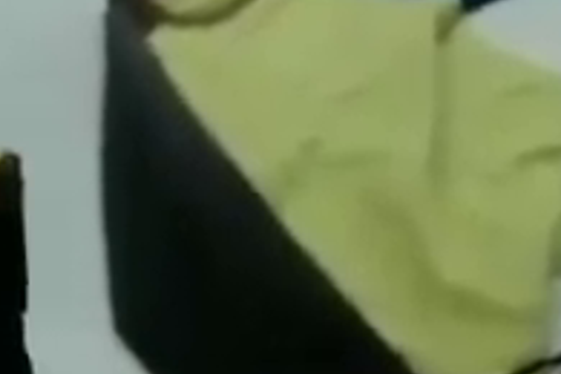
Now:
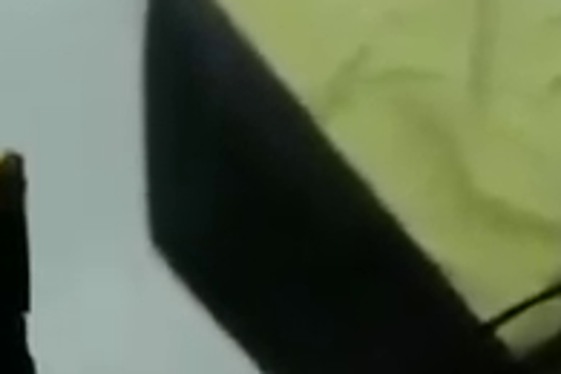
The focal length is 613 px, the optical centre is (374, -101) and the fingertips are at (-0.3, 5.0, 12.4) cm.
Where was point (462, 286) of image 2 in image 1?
out of view
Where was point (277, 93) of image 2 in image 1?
[232, 176]
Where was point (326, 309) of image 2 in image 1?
out of view
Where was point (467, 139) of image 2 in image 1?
[426, 223]
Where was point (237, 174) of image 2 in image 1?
[192, 261]
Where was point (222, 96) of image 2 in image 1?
[177, 179]
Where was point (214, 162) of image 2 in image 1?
[169, 249]
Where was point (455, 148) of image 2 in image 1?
[415, 233]
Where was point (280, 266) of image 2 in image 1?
[239, 353]
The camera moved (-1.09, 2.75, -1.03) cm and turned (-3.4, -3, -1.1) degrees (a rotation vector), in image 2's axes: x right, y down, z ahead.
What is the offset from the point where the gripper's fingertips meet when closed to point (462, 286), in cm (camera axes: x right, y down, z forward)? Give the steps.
Match in image 1: out of view, so can't triangulate
Depth ≈ 24.9 cm
Right of the camera ≈ 4.2 cm
Down from the camera ≈ 18.6 cm
From the fingertips = (right, down, depth) - fingertips = (4.2, 18.6, 24.9) - (-0.3, 5.0, 12.4) = (4.5, 13.6, 12.5) cm
Would closing now pinch that exact spot? no
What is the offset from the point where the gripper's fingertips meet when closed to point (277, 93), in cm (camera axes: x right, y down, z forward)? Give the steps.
Match in image 1: (232, 176)
Lens distortion: too large to triangulate
Depth ≈ 35.2 cm
Right of the camera ≈ -5.8 cm
Down from the camera ≈ 11.7 cm
From the fingertips = (right, down, depth) - fingertips = (-5.8, 11.7, 35.2) - (-0.3, 5.0, 12.4) = (-5.5, 6.7, 22.8) cm
Would closing now pinch that exact spot? no
